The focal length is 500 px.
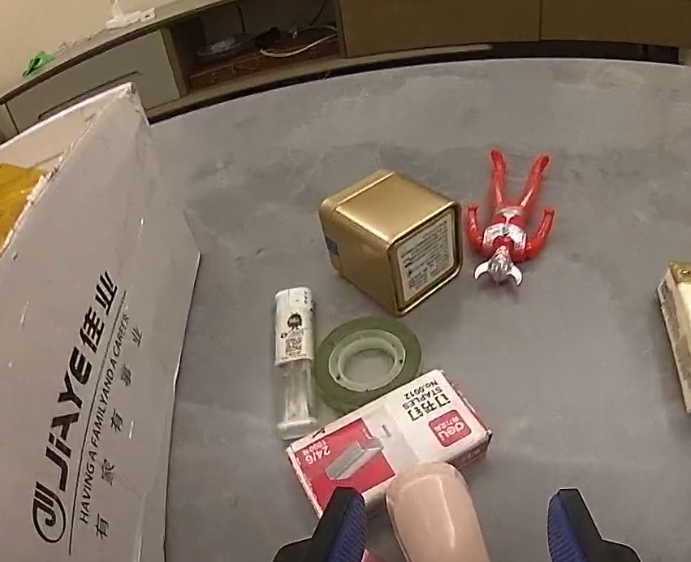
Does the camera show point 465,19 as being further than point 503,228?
Yes

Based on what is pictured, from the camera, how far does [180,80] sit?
1385 mm

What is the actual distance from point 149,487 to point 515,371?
16.5cm

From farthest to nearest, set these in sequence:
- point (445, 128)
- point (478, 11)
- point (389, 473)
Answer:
point (478, 11) → point (445, 128) → point (389, 473)

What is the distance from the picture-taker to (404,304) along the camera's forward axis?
0.238 metres

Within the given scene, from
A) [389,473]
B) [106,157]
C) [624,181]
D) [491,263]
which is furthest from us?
[624,181]

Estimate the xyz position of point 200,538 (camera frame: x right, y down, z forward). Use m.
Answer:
(-0.065, 0.100, 0.180)

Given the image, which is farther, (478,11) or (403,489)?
(478,11)

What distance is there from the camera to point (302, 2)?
1.522 meters

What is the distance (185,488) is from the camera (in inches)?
7.80

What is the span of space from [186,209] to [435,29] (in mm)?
1208

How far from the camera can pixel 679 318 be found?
0.188m

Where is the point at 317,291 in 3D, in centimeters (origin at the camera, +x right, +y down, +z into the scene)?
(-1.5, 0.5, 26.6)

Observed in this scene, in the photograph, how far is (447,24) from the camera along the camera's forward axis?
128.8 centimetres

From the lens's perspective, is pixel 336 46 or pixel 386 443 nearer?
pixel 386 443

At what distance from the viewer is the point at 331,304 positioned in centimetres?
25.8

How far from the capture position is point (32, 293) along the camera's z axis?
0.138 m

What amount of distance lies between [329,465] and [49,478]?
0.102 m

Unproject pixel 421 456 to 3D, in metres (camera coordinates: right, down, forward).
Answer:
(0.026, 0.063, 0.171)

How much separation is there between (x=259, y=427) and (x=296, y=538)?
55 millimetres

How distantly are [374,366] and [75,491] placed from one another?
0.454 feet

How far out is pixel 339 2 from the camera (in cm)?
124.3

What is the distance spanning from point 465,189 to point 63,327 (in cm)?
24.4
